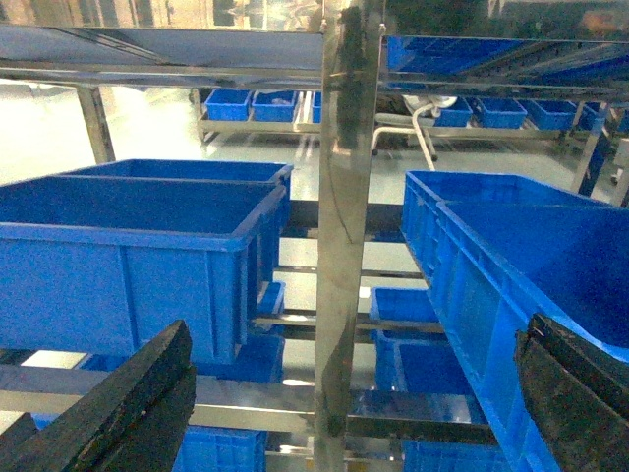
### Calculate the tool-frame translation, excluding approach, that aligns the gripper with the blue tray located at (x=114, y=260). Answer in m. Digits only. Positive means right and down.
[-0.241, 0.171]

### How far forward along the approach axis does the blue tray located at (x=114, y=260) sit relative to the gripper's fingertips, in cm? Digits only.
30.0

